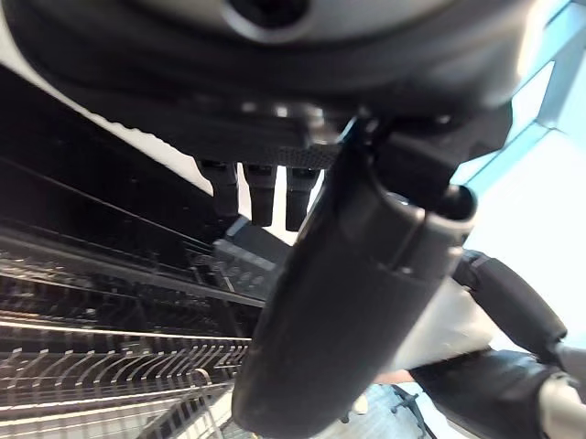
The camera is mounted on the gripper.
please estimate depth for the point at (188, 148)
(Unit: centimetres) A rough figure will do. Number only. 7
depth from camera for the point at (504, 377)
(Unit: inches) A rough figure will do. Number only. 7
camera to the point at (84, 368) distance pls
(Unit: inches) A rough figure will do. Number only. 14
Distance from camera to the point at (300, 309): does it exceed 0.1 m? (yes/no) No
